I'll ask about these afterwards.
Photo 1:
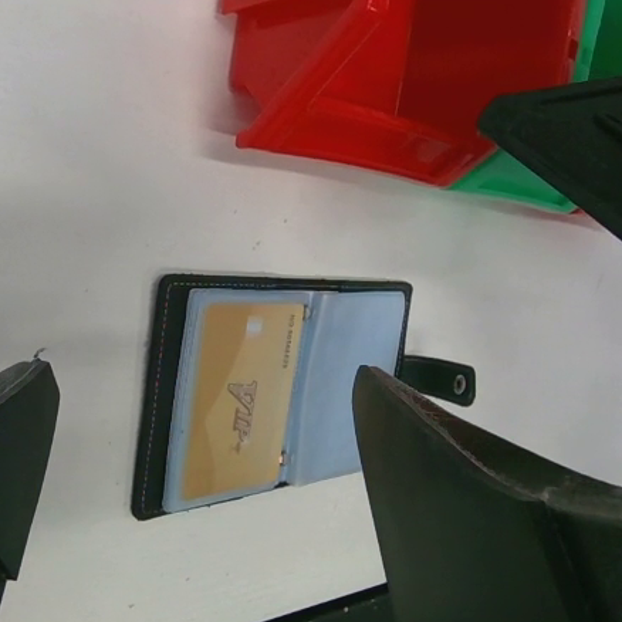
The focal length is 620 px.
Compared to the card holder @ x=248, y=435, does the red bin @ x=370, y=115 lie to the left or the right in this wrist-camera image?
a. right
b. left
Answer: a. right
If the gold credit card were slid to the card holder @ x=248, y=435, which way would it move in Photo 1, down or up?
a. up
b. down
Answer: b. down
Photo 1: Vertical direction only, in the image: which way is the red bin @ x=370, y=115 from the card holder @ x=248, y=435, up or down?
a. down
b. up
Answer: b. up
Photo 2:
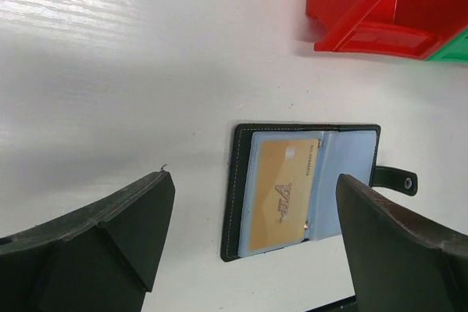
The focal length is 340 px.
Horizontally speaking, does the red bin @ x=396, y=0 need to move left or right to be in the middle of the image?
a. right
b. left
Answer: b. left
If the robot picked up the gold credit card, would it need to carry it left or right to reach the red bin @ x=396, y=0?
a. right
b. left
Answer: a. right
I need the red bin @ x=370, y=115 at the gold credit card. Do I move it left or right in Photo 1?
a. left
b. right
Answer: a. left
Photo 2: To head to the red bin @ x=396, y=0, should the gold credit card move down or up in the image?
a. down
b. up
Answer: b. up
